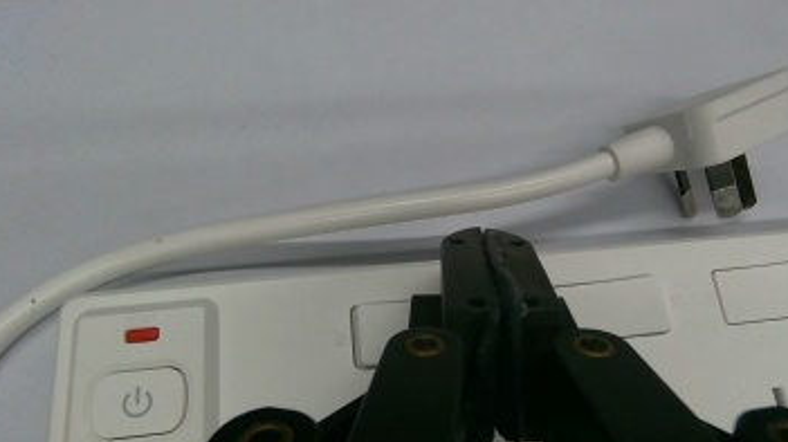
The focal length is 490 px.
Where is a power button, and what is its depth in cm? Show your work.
Position in the image: (140, 398)
Edges: (93, 408), (184, 398)
Apparent span = sqrt((184 - 93)^2 + (408 - 398)^2) = 92 px
Physical span: about 1.8 cm
Distance = focal length * physical span / apparent span = 490 * 1.8 / 92 = 9.6 cm
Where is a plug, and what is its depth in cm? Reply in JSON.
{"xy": [741, 115], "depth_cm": 12.3}
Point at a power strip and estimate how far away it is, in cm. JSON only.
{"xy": [771, 319], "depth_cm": 11.7}
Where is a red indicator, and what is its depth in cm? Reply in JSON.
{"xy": [140, 335], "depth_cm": 10.1}
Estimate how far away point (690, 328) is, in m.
0.11
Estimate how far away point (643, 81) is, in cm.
16.5
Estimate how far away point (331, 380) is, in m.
0.10
